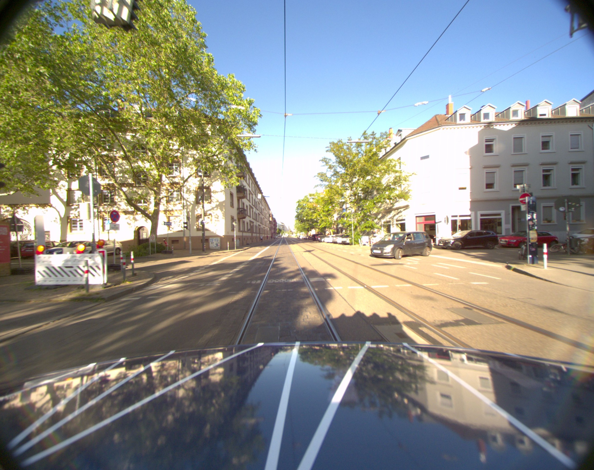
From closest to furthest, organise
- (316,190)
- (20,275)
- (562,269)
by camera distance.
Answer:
(562,269)
(20,275)
(316,190)

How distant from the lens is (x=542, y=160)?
20771 mm

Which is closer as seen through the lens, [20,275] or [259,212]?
[20,275]

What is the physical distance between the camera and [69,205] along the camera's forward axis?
23.5 m

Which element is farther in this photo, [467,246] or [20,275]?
[467,246]

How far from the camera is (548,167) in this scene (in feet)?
68.1

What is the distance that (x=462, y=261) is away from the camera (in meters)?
11.8

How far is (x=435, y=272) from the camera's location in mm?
8556

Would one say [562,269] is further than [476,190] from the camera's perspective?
No

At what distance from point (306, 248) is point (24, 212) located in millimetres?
31704

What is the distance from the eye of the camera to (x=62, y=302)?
558 centimetres

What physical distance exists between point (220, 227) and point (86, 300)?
19587 millimetres

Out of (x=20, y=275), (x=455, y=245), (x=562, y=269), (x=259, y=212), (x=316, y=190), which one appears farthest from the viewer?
(x=259, y=212)

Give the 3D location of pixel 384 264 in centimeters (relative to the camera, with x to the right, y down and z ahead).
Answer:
(449, 141, 1082)

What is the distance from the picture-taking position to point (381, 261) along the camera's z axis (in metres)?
11.8

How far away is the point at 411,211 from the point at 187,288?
77.7ft

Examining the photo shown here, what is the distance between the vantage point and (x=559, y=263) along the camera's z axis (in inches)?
377

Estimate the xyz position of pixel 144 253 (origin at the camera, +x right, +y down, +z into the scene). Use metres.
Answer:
(-13.18, 1.38, 17.83)

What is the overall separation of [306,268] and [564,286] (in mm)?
8599

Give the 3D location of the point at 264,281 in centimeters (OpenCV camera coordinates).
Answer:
(-125, 163, 774)

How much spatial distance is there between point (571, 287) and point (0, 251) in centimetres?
2169

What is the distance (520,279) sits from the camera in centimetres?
739

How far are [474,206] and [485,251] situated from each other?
7.27m
